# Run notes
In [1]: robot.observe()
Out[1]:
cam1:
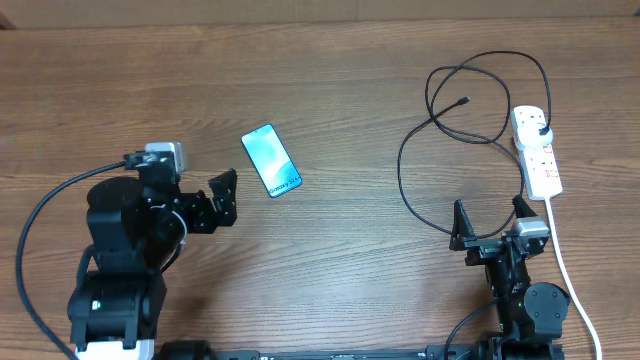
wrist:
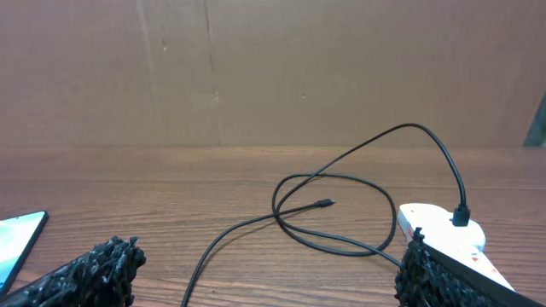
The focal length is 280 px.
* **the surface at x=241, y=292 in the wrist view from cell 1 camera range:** 29.6 centimetres.
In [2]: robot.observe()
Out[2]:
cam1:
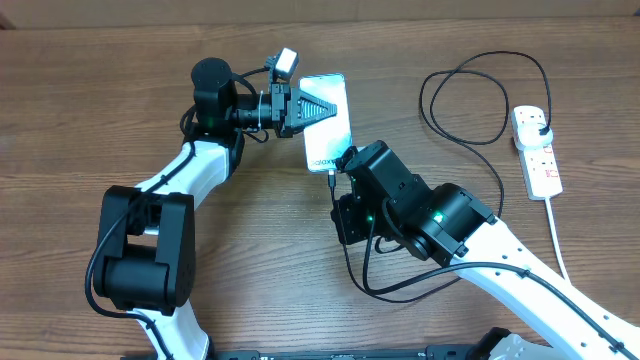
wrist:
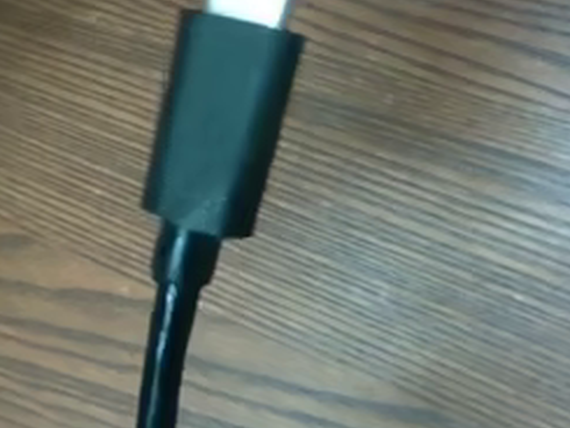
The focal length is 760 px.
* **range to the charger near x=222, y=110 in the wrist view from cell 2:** 7.7 centimetres.
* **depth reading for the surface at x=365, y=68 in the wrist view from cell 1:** 56.2 centimetres.
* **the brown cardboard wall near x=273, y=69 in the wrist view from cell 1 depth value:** 57.8 centimetres.
